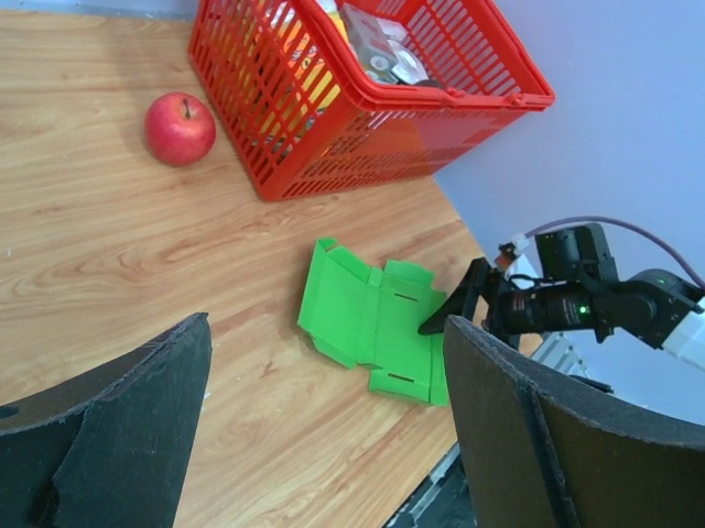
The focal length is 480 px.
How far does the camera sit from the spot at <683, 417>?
approximately 80.8 centimetres

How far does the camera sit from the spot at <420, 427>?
approximately 59.2 centimetres

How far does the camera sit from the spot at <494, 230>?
approximately 91.1 centimetres

